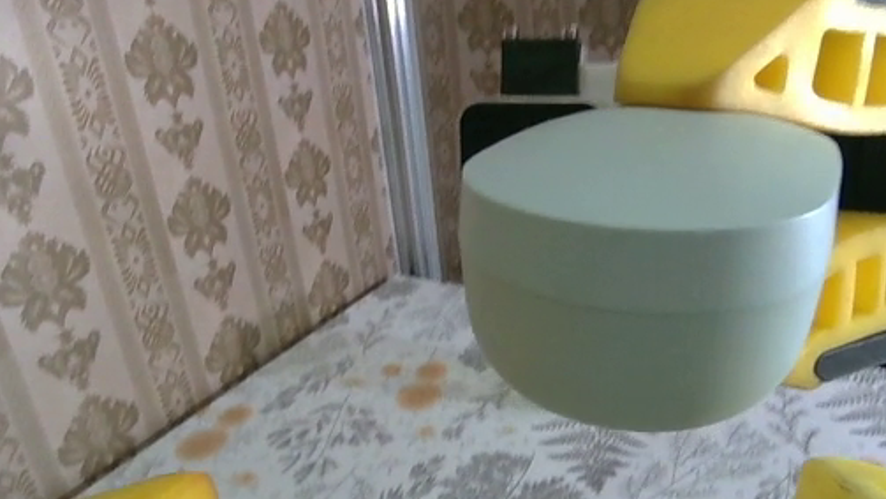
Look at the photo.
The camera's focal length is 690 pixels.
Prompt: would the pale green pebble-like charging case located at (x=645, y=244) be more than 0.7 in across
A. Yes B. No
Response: A

